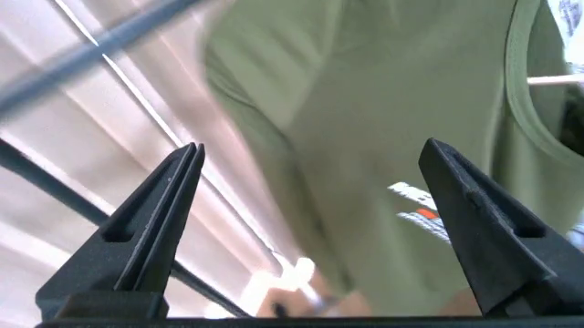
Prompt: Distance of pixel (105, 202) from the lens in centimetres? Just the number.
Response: 66.1

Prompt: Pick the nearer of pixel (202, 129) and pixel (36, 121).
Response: pixel (36, 121)

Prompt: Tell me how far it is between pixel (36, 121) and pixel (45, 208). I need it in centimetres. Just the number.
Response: 19.5

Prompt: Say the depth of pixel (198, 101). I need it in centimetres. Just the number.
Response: 62.2

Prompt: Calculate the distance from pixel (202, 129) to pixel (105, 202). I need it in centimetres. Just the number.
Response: 27.5

